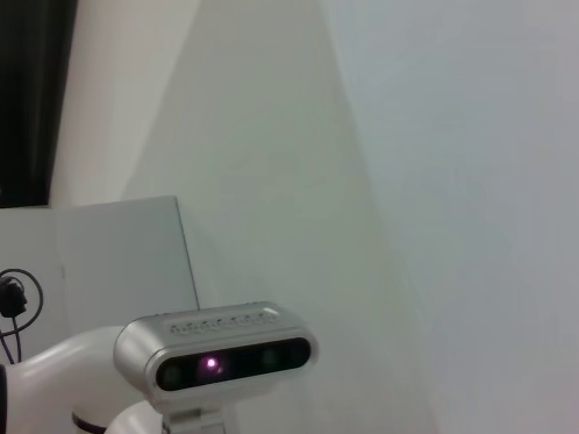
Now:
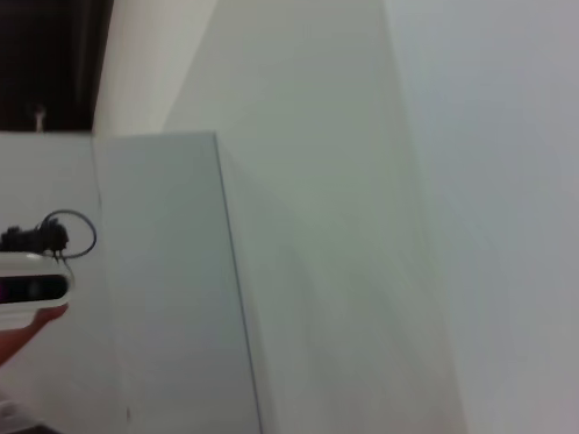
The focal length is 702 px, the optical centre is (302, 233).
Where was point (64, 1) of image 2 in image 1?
[16, 78]
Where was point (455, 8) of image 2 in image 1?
[400, 67]
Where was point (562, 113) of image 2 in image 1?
[505, 157]
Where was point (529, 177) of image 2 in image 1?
[480, 218]
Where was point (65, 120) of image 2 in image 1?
[19, 194]
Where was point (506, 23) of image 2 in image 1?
[448, 78]
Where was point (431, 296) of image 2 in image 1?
[397, 339]
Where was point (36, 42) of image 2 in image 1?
out of view
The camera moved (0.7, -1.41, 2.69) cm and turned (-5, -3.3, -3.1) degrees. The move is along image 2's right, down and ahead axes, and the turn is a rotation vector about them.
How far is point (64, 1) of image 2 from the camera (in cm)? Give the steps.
Match in image 1: (16, 78)
Lens distortion: small
Without the rotation = (16, 78) rotated by (5, 3.3, 3.1) degrees = (66, 2)
Parallax in x = 66 − 64 = 2 px, too small to triangulate
Depth ≈ 486.9 cm
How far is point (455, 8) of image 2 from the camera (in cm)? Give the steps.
Match in image 1: (400, 67)
Lens distortion: small
Without the rotation = (400, 67) rotated by (5, 3.3, 3.1) degrees = (455, 6)
Parallax in y = 6 − 8 = -2 px, too small to triangulate
Depth ≈ 86.8 cm
